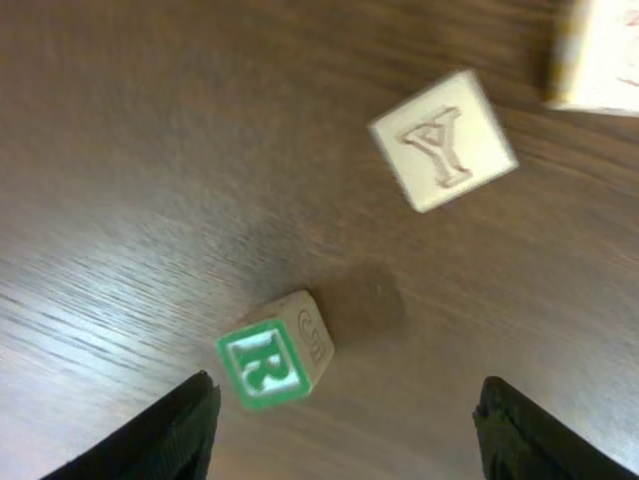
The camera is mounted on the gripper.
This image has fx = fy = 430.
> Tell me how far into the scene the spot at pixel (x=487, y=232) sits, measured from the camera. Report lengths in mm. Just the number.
152
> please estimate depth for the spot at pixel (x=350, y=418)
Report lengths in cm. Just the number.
18.6
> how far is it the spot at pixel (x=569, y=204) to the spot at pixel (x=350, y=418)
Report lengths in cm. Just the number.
12.2
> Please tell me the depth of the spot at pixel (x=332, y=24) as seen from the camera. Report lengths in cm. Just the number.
15.3
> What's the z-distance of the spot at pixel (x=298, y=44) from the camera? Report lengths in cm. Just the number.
15.8
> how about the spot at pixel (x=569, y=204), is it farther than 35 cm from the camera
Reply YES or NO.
NO
